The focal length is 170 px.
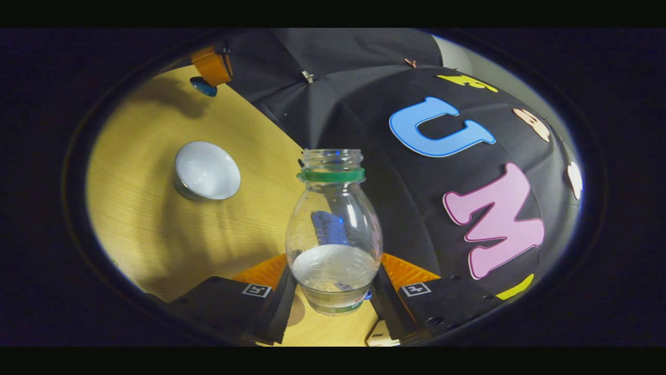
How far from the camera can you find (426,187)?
0.388 meters

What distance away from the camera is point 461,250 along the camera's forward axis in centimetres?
29.0

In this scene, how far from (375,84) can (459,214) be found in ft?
1.825

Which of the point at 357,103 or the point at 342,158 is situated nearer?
the point at 342,158

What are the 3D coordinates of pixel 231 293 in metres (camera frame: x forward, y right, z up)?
(0.060, -0.056, -0.062)

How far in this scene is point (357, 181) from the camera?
90 mm

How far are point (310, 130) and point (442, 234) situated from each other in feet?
1.887

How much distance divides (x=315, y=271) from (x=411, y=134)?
506 mm

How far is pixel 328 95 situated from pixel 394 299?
25.22 inches

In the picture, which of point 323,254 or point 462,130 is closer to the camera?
point 323,254

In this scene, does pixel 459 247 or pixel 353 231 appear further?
pixel 459 247

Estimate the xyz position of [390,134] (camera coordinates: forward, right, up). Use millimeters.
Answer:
(485, 182, 211)

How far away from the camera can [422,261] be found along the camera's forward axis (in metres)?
0.334

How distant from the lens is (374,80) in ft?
1.536

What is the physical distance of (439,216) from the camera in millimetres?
349

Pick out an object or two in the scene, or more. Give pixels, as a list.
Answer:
- white teacup [207, 171]
- clear plastic water bottle [333, 234]

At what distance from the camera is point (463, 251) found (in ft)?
0.941

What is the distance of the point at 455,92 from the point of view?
0.385 meters
